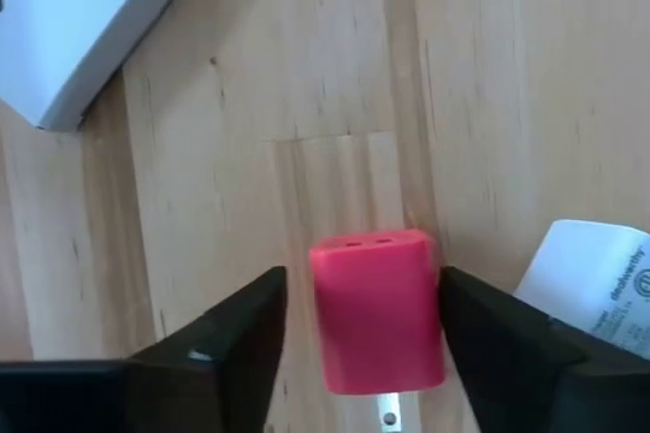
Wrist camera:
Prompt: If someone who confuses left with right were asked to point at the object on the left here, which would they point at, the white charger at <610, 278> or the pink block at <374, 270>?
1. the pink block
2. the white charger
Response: 2

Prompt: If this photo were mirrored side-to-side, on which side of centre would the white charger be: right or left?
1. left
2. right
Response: 1

